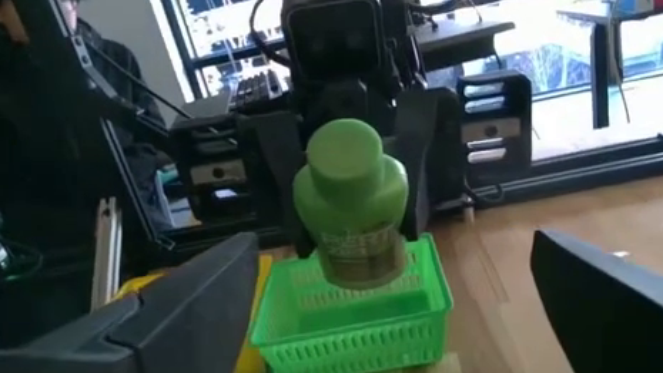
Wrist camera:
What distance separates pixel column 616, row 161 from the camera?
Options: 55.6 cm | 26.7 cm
55.6 cm
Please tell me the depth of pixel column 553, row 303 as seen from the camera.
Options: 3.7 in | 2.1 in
3.7 in
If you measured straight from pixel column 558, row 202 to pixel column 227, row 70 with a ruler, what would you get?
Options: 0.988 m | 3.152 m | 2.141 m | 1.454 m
3.152 m
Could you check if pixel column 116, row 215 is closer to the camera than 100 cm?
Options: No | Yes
Yes
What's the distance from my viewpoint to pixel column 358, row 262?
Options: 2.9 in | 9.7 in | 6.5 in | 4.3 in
6.5 in
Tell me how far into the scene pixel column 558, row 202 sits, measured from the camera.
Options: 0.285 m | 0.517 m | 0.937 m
0.517 m
